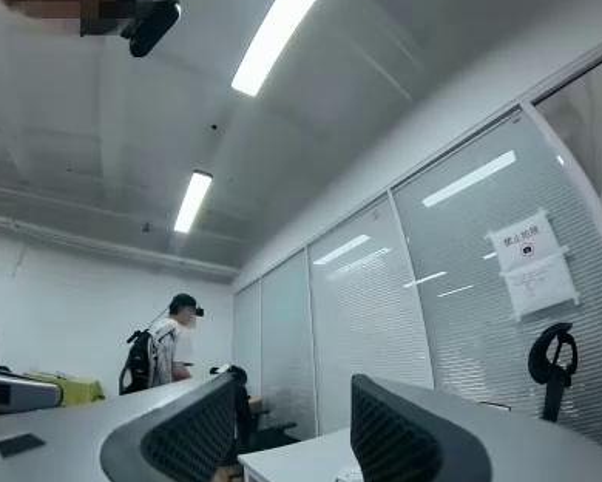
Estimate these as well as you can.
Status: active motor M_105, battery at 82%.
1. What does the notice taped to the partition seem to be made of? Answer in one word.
Paper
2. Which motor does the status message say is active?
The active motor is M_105.
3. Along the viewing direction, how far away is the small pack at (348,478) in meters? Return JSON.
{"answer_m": 0.59}
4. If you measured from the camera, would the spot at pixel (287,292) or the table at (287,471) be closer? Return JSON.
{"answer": "table at (287,471)"}
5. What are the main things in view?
People, a backpack, desks, chairs, ceiling lights, glass panels, a paper sign
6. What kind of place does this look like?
It looks like an office or workroom with desks, chairs and a glass partition.
